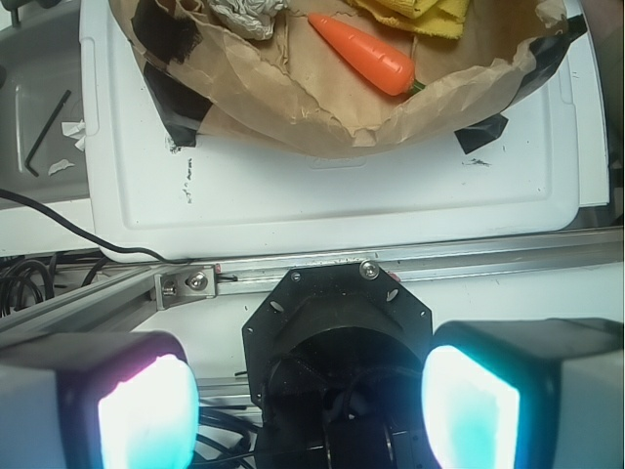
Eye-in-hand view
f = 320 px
1. Find a paper bag. Give the pixel, then the depth in mm. Return JSON.
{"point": [322, 117], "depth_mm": 144}
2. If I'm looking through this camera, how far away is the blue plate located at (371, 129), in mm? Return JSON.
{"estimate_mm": null}
